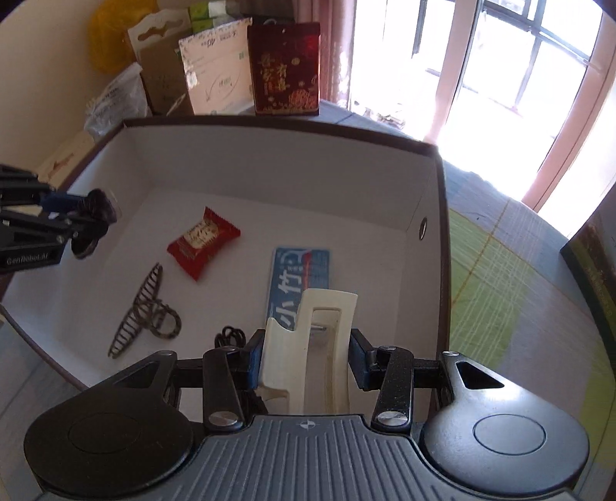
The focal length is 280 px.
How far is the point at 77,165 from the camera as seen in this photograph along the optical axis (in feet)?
0.713

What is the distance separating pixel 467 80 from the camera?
102.8 cm

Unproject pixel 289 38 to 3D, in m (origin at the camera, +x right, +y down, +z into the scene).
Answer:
(-0.025, -0.319, 0.309)

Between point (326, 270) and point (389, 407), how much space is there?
7.54 inches

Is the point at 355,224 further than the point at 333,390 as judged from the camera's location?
Yes

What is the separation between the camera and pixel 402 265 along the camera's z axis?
11.27 inches

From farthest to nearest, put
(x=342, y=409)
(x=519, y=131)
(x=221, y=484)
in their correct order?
(x=519, y=131)
(x=342, y=409)
(x=221, y=484)

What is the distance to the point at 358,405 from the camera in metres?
0.217

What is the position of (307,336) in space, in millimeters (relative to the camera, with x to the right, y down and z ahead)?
(0, 33, 132)

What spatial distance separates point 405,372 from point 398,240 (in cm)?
24.0

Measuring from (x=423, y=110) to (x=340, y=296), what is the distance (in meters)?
1.618

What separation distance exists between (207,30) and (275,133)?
3.000ft

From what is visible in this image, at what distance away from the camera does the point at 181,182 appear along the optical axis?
0.335 metres

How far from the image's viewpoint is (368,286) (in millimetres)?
275

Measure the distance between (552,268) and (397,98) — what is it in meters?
1.482

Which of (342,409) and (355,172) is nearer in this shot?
(342,409)

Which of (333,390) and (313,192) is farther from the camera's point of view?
(313,192)

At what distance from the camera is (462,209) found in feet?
1.102

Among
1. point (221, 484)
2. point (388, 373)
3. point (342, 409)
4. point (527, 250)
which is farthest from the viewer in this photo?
point (527, 250)

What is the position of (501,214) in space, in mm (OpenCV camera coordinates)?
(272, -73, 333)

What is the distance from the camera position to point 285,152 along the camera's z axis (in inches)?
10.10

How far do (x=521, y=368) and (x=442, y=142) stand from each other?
1492mm

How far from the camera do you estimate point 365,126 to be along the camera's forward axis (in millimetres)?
428
